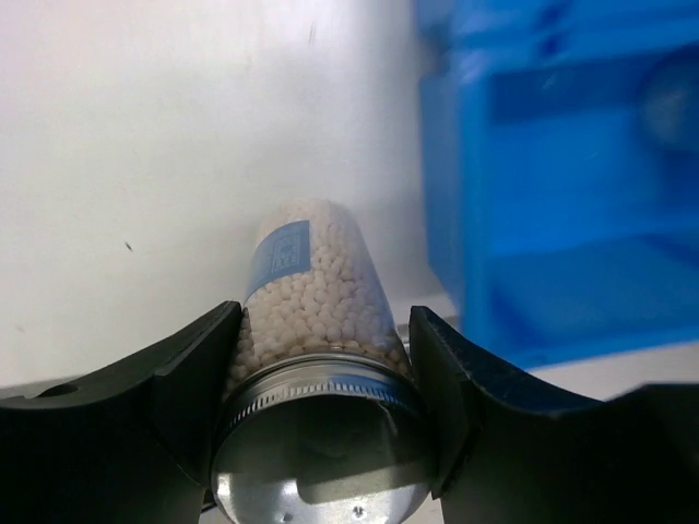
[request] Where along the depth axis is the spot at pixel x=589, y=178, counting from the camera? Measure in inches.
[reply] roughly 11.3 in
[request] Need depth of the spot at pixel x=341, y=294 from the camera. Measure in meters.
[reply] roughly 0.134 m
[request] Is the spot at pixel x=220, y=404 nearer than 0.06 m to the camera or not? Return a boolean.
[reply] false
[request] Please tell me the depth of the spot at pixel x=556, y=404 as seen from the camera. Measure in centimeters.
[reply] roughly 6.5 cm
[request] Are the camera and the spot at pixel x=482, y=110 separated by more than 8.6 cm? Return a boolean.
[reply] true
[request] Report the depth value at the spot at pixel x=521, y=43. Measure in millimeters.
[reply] roughly 148 mm
